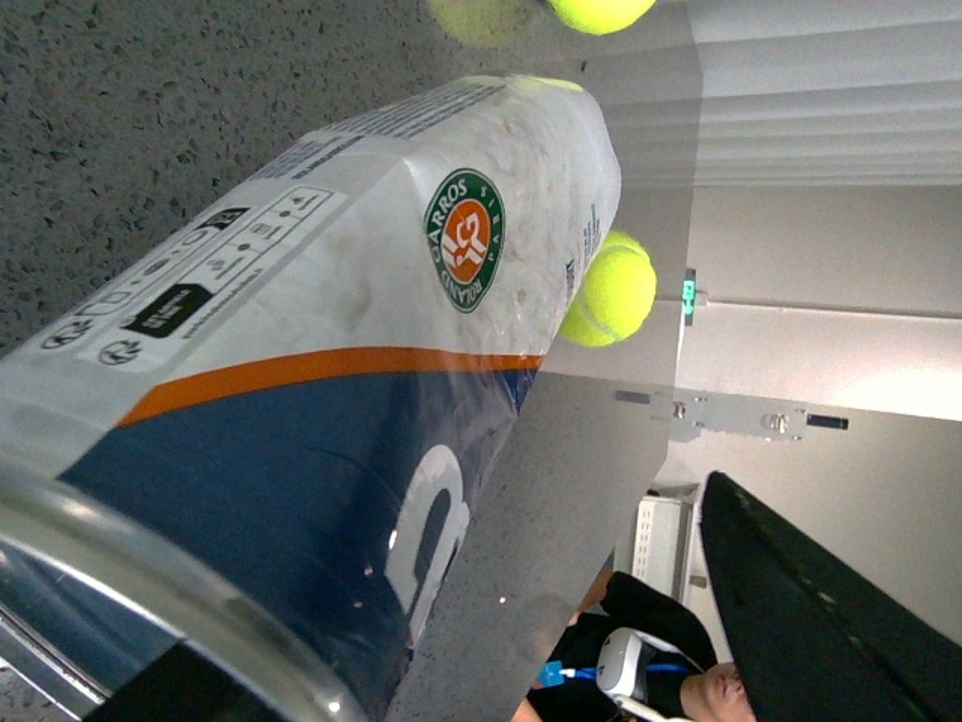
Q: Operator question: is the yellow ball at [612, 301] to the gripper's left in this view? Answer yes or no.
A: No.
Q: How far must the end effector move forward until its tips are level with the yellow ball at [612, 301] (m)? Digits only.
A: 0.225
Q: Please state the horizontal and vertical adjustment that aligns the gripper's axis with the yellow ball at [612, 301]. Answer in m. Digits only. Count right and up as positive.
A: 0.064, -0.063
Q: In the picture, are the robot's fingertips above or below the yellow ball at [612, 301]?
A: Below.
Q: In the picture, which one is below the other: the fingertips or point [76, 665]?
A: Point [76, 665].
